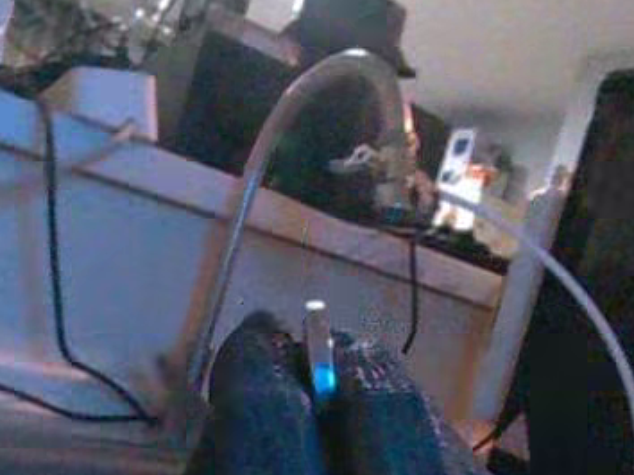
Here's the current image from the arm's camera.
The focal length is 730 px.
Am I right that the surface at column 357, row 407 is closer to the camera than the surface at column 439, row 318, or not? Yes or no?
yes

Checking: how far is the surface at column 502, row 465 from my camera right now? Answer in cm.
67.2 centimetres

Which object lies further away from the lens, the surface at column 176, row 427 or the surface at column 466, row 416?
the surface at column 466, row 416

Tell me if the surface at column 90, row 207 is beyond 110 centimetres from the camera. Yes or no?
no

